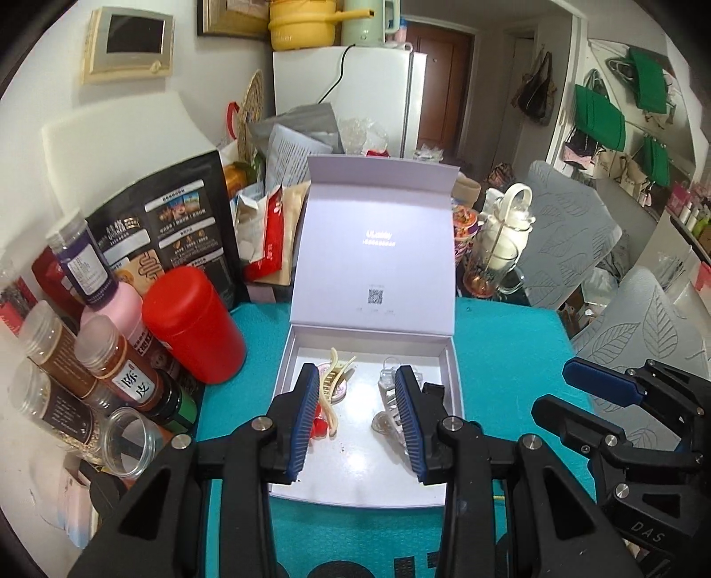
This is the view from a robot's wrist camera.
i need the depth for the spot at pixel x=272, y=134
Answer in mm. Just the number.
465
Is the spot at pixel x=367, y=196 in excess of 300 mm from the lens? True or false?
true
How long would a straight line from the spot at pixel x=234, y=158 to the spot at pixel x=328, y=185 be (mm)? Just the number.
247
